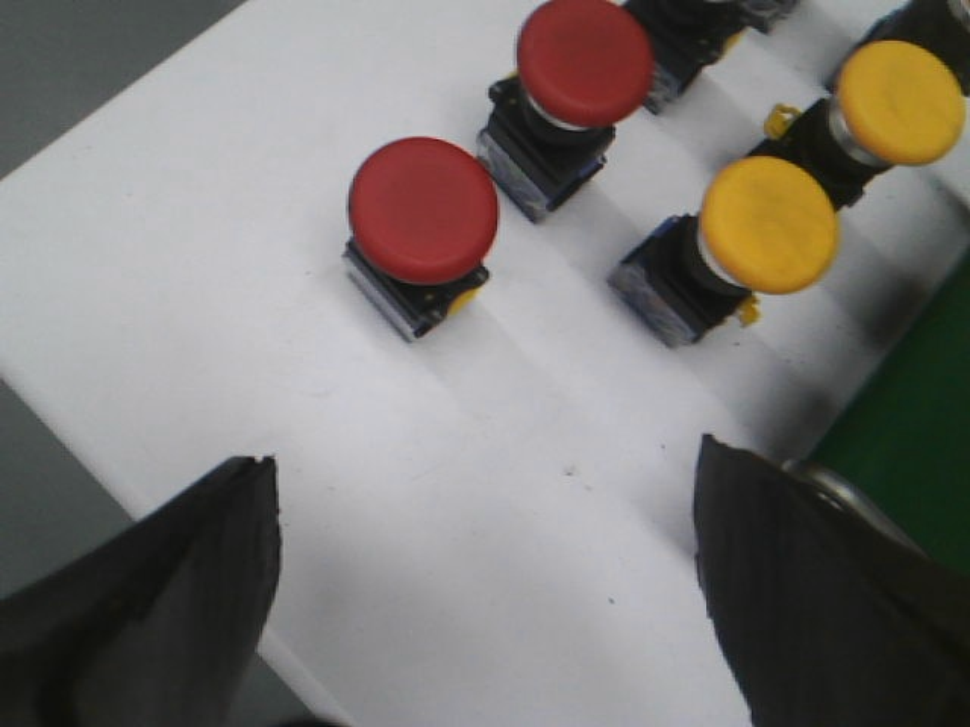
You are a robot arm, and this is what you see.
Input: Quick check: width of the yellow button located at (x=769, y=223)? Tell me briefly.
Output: The yellow button located at (x=769, y=223) is roughly 3.8 centimeters across.
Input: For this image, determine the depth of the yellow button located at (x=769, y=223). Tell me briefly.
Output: Looking through the camera, the yellow button located at (x=769, y=223) is about 20.0 centimeters away.
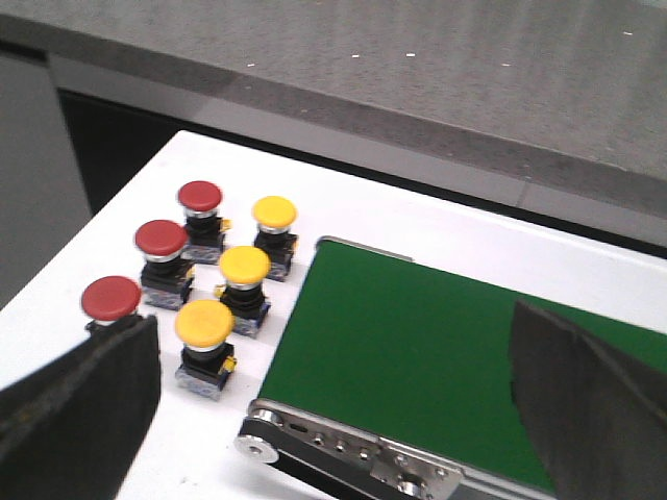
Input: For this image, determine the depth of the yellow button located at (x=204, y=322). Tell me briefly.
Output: Looking through the camera, the yellow button located at (x=204, y=322) is about 34.4 centimeters away.
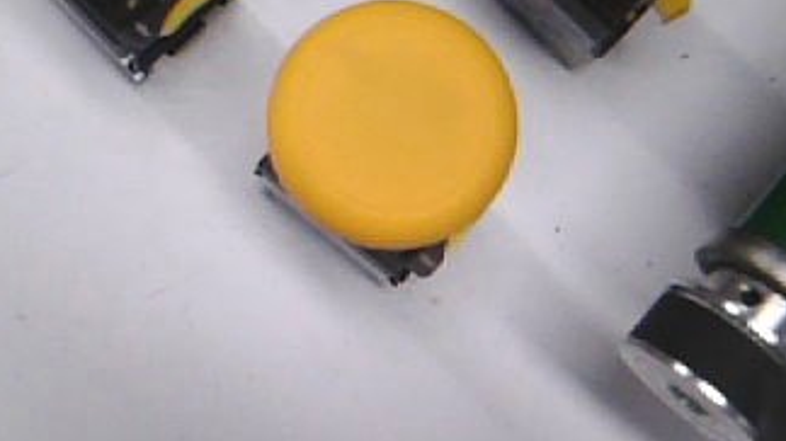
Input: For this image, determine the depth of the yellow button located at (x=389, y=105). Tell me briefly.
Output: Looking through the camera, the yellow button located at (x=389, y=105) is about 18.0 centimeters away.
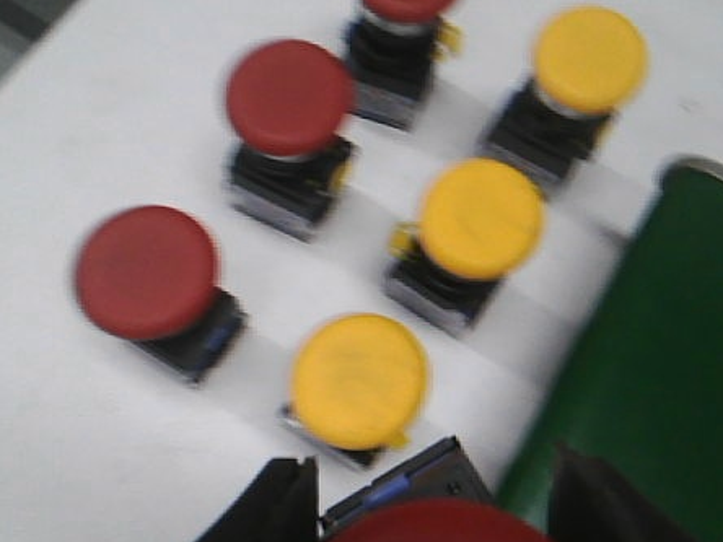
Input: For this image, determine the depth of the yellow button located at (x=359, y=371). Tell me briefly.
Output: Looking through the camera, the yellow button located at (x=359, y=371) is about 21.6 centimeters away.
